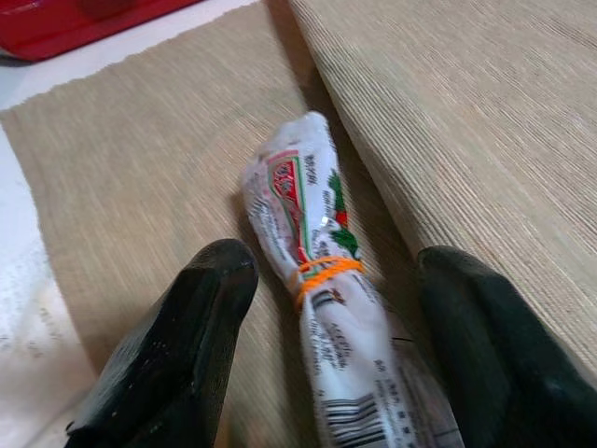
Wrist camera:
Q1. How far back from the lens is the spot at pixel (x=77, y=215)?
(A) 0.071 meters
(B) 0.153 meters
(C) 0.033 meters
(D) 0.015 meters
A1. B

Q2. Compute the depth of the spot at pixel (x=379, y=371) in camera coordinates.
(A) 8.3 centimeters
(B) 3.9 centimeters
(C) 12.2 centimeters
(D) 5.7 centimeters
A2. A

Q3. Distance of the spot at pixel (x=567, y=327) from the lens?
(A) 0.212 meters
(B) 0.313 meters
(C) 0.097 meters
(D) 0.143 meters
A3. C

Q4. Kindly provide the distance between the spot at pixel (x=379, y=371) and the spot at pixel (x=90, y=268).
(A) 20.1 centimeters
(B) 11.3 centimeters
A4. B

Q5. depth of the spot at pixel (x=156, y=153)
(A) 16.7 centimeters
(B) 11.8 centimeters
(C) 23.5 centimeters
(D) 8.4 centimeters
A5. A

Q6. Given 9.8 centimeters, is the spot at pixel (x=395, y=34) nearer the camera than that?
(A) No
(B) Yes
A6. A

